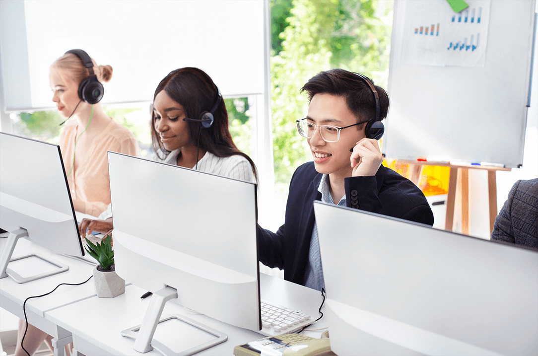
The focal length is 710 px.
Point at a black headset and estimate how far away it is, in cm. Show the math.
Location: (376, 124)
Edges: (367, 78), (376, 139)
Size in pixels = √((376 − 367)² + (139 − 78)²) = 62 px
Real size ≈ 19.2 cm
Depth = focal length × real size ÷ size in pixels = 710 × 19.2 ÷ 62 = 219.9 cm
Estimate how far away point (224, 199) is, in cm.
163.6
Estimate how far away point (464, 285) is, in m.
1.358
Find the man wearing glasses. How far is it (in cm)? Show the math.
Location: (337, 172)
Edges: (300, 284), (369, 80)
Size in pixels = √((369 − 300)² + (284 − 80)²) = 215 px
Real size ≈ 66.7 cm
Depth = focal length × real size ÷ size in pixels = 710 × 66.7 ÷ 215 = 220.3 cm
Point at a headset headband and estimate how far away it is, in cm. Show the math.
Location: (374, 95)
Edges: (361, 74), (378, 120)
Size in pixels = √((378 − 361)² + (120 − 74)²) = 49 px
Real size ≈ 15.1 cm
Depth = focal length × real size ÷ size in pixels = 710 × 15.1 ÷ 49 = 218.8 cm
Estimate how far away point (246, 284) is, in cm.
165.5
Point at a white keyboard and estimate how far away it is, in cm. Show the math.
Location: (281, 320)
Edges: (261, 318), (311, 322)
Size in pixels = √((311 − 261)² + (322 − 318)²) = 50 px
Real size ≈ 13.5 cm
Depth = focal length × real size ÷ size in pixels = 710 × 13.5 ÷ 50 = 191.7 cm
